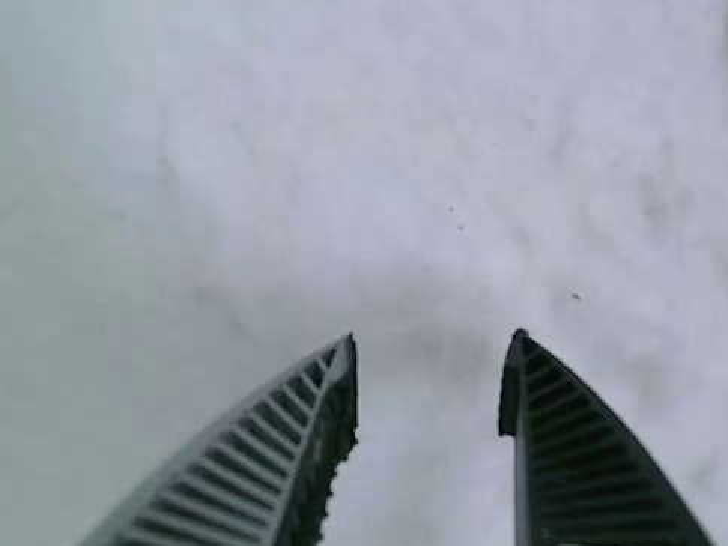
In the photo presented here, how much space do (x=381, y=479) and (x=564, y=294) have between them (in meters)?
0.054

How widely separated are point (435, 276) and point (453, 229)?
0.010 m

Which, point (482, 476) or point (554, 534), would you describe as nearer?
point (554, 534)

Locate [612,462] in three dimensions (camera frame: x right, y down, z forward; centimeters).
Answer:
(3.4, 2.6, 9.3)

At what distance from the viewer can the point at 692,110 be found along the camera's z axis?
0.129 m

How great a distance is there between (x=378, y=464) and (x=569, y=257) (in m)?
0.058

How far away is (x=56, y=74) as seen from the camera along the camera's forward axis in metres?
0.146

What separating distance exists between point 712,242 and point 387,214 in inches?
2.53

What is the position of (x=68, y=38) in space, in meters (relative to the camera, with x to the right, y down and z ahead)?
(-0.062, -0.049, 0.145)

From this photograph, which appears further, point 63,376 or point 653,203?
point 63,376

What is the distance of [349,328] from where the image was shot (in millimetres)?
141

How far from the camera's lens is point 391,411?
14.2 cm

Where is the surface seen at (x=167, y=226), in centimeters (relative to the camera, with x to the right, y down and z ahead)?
(-4.1, -1.0, 14.5)

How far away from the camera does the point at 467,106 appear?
0.441ft

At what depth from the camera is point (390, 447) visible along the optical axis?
0.466ft

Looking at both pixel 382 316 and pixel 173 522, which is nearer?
pixel 173 522

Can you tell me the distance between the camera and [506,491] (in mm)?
140

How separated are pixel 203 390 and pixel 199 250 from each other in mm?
30

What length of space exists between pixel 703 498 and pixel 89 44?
156 mm

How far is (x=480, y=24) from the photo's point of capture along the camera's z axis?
13.3 cm

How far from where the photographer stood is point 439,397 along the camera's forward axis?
5.51 inches

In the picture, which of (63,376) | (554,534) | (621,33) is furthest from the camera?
(63,376)

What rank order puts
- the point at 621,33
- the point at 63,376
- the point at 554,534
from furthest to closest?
1. the point at 63,376
2. the point at 621,33
3. the point at 554,534
